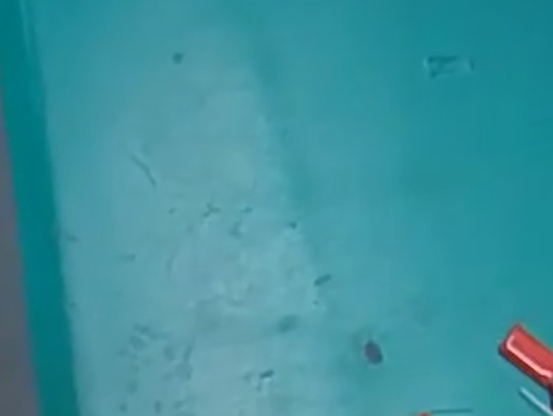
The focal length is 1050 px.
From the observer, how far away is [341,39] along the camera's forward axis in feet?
1.064

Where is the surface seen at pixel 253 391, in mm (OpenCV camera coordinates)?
(-6, 50, 291)

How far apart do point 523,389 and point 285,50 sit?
0.119m

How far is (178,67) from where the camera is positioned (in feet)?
1.049

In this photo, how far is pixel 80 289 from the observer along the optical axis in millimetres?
297

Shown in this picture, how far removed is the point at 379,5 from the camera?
328 mm

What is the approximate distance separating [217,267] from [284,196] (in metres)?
0.028

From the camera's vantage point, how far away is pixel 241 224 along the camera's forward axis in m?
0.304

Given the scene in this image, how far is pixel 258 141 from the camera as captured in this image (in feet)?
1.029

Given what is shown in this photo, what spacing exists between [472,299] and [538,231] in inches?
1.10

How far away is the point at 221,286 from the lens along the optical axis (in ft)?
0.986

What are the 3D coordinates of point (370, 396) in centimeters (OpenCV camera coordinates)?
(2.5, 5.1, 29.2)

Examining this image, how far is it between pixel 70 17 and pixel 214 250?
9.0cm

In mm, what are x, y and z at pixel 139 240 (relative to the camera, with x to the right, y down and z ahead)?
(-39, 9, 302)

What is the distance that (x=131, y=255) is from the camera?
0.988 feet

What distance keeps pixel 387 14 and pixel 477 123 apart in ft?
0.145

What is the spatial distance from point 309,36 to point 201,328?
96mm

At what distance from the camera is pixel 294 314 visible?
0.299m
